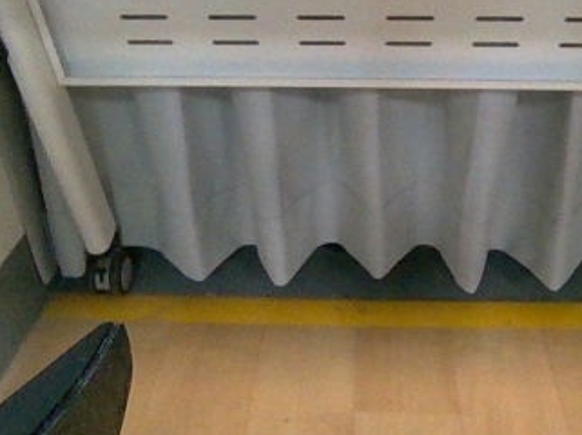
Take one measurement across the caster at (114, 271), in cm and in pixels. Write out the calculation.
Real span: about 6.1 cm
Edge pixels: (114, 247), (114, 294)
Span in pixels = 294 - 247 = 47 px
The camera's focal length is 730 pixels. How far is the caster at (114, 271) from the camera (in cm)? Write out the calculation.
Depth = focal length * real span / span in pixels = 730 * 6.1 / 47 = 94.7 cm
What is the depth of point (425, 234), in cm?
90.1
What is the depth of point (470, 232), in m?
0.885
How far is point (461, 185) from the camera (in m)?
0.879
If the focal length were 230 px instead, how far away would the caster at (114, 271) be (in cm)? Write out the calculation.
Depth = focal length * real span / span in pixels = 230 * 6.1 / 47 = 29.9 cm
